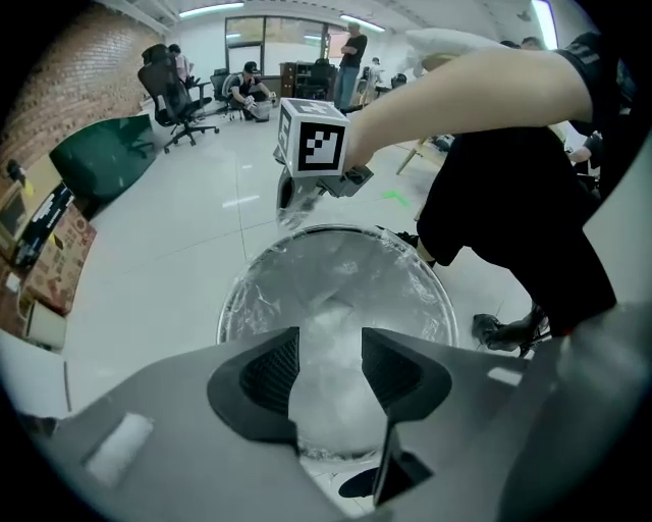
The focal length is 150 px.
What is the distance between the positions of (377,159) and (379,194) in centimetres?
58.6

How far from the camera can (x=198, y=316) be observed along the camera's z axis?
0.363 m

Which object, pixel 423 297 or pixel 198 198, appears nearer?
pixel 423 297

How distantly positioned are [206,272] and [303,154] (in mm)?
516

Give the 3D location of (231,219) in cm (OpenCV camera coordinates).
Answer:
(-41.1, -15.7, 58.2)

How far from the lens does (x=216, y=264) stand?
1.524 feet

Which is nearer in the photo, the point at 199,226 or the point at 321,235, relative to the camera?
the point at 321,235

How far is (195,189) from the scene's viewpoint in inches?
26.91

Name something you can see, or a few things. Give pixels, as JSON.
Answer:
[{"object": "lined basket", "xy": [336, 280]}]

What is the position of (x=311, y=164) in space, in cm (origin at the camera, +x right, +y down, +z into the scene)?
(-1.9, -10.2, 15.5)

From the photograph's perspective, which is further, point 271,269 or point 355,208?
point 355,208

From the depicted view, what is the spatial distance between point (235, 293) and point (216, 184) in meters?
0.919

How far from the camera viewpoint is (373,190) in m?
0.839

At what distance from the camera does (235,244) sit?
52.0cm

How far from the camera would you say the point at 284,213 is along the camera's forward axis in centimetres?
24.6

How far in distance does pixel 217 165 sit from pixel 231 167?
15.0cm

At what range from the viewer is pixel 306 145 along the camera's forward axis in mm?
138

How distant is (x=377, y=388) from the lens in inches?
2.86
